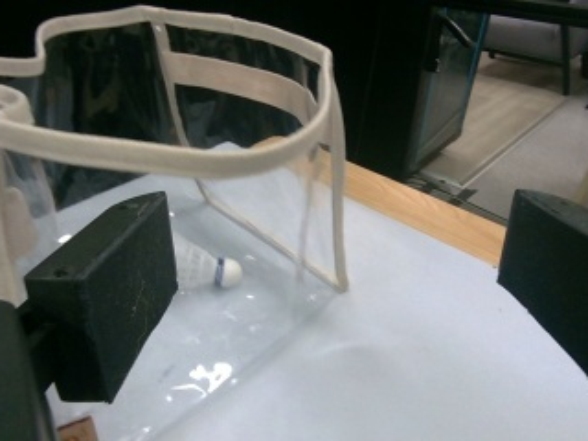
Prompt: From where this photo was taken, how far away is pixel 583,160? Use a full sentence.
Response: Relative to the camera, pixel 583,160 sits at a depth of 77.1 inches.

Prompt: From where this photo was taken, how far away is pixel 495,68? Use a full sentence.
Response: Relative to the camera, pixel 495,68 sits at a depth of 123.1 inches.

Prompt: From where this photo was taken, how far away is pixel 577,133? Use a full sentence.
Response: Relative to the camera, pixel 577,133 sits at a depth of 87.0 inches.

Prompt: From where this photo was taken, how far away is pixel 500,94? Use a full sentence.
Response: Relative to the camera, pixel 500,94 sits at a depth of 105.9 inches.

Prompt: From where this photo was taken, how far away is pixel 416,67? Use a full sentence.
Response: Relative to the camera, pixel 416,67 sits at a depth of 53.7 inches.

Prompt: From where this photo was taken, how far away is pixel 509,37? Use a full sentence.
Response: Relative to the camera, pixel 509,37 sits at a depth of 105.4 inches.

